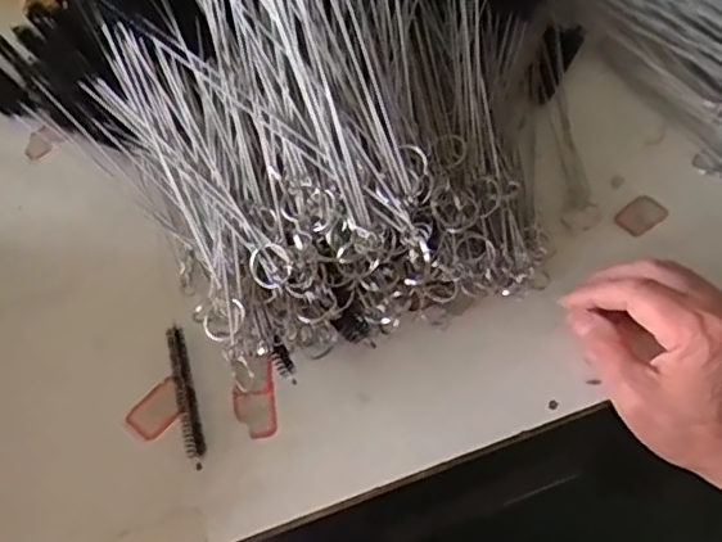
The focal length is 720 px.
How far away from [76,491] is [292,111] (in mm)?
248

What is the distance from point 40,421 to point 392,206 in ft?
0.776

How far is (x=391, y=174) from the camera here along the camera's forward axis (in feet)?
1.354

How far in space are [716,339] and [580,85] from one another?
238mm

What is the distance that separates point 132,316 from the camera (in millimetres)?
431

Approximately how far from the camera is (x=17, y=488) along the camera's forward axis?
0.394 m

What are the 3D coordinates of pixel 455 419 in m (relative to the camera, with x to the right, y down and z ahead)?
(0.054, 0.085, 0.410)

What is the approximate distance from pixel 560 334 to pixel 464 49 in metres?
0.197

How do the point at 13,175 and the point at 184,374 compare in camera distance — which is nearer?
the point at 184,374

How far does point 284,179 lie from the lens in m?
0.422

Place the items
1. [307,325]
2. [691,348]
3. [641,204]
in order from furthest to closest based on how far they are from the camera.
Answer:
[641,204], [307,325], [691,348]

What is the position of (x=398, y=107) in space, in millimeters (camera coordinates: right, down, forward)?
(23, -99, 433)

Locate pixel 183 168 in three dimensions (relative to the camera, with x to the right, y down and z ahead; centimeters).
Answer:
(-10.9, -6.2, 43.9)

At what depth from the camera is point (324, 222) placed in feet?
1.348

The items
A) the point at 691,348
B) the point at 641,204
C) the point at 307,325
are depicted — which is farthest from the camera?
the point at 641,204

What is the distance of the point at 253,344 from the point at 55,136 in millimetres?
226

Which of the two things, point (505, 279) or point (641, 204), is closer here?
point (505, 279)

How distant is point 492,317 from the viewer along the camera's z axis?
0.432 meters

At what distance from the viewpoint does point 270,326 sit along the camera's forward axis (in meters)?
0.410

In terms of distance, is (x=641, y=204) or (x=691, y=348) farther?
(x=641, y=204)

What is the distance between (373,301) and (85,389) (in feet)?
0.575

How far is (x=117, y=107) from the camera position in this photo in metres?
0.481

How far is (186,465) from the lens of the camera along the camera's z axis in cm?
38.9
